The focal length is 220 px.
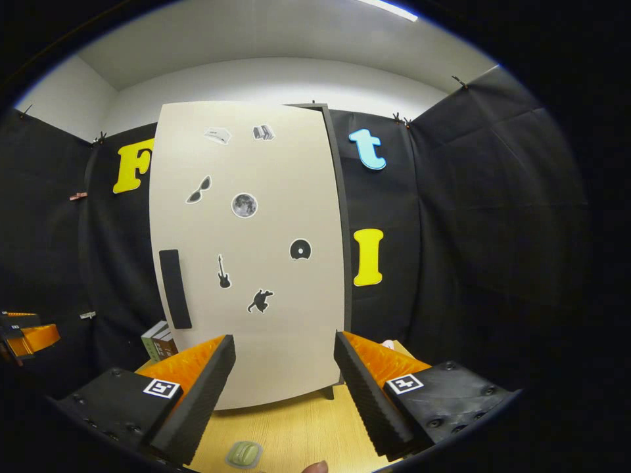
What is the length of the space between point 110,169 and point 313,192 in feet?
2.679

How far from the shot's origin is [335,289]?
0.412 metres

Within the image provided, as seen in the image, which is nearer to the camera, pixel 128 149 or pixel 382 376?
pixel 382 376

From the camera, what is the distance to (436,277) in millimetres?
975

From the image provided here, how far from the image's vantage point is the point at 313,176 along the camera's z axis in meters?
0.390

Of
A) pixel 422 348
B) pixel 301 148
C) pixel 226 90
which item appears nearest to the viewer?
pixel 301 148

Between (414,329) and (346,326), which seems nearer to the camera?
(346,326)

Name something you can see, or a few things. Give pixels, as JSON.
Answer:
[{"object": "bench", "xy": [290, 430]}]

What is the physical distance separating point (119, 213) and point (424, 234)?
1421 mm

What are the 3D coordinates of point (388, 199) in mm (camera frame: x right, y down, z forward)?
(384, -215, 1034)

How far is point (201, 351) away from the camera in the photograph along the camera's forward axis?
0.101 m

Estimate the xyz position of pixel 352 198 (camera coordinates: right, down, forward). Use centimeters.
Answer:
(18.0, -20.1, 97.8)

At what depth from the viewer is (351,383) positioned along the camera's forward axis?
0.094m

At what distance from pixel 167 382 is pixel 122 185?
85.4cm

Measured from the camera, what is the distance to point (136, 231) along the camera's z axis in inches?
21.53

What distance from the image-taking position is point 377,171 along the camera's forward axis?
101.3 cm

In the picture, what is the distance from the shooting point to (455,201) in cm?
82.6

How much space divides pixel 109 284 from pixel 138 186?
440 millimetres
